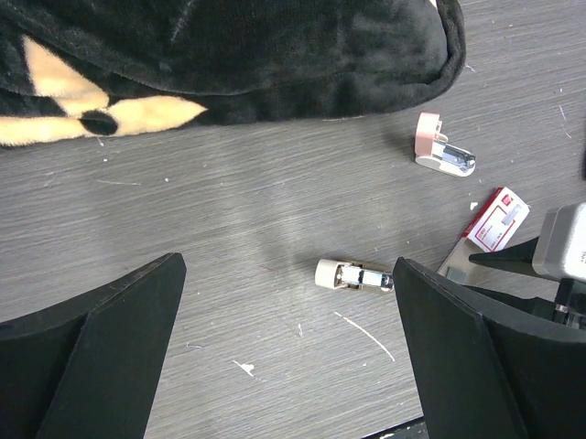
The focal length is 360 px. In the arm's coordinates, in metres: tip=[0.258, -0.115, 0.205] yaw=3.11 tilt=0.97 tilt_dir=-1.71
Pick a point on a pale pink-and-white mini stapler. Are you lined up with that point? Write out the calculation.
Pale pink-and-white mini stapler: at (436, 155)
Going straight down, the gripper lands at: (258, 255)
Gap right in the image ≈ 0.168 m
Gap up in the image ≈ 0.098 m
Image right, in the arm's axes = (cos(yaw), sin(yaw)) = (cos(3.11), sin(3.11)) = (-1.000, 0.032)
Image up, in the arm's axes = (-sin(yaw), cos(yaw)) = (-0.032, -1.000)
Move = gap right × image right + gap up × image up = 0.168 × (-1.000, 0.032) + 0.098 × (-0.032, -1.000) = (-0.171, -0.093) m
Target = tip + move = (0.258, -0.115) + (-0.171, -0.093) = (0.087, -0.208) m
Distance to move = √((-0.171)² + (-0.093)²) = 0.195 m
Lined up (within 0.02 m)? 0.195 ≥ 0.02, so no
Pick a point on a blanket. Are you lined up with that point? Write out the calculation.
Blanket: at (92, 68)
Going straight down, the gripper lands at: (258, 255)
Gap right in the image ≈ -0.116 m
Gap up in the image ≈ 0.122 m
Image right, in the arm's axes = (cos(yaw), sin(yaw)) = (cos(3.11), sin(3.11)) = (-1.000, 0.032)
Image up, in the arm's axes = (-sin(yaw), cos(yaw)) = (-0.032, -1.000)
Move = gap right × image right + gap up × image up = -0.116 × (-1.000, 0.032) + 0.122 × (-0.032, -1.000) = (0.112, -0.126) m
Target = tip + move = (0.258, -0.115) + (0.112, -0.126) = (0.370, -0.241) m
Distance to move = √(0.112² + (-0.126)²) = 0.169 m
Lined up (within 0.02 m)? 0.169 ≥ 0.02, so no
